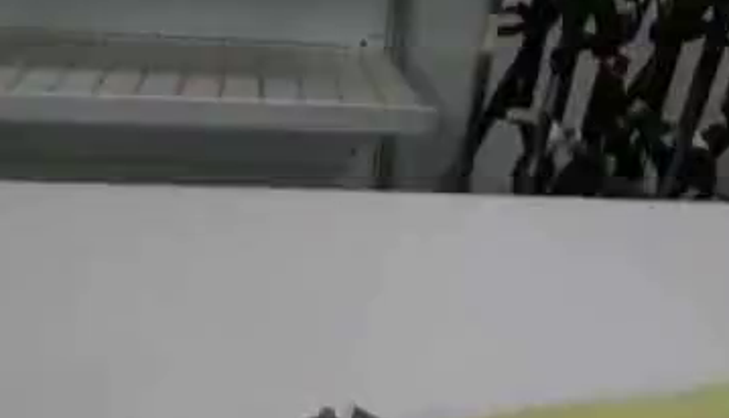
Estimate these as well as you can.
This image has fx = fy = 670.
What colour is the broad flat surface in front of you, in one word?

White

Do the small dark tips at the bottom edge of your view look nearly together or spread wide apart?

Nearly together

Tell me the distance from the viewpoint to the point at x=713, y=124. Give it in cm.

Close to 136.3 cm.

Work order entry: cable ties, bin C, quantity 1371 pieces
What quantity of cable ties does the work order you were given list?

The work order lists 1371 pieces of cable ties.

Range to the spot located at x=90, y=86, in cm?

The spot located at x=90, y=86 sits about 92.3 cm away.

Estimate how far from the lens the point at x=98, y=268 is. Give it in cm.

That's 36.7 cm.

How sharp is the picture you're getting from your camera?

It is blurry and low in detail.

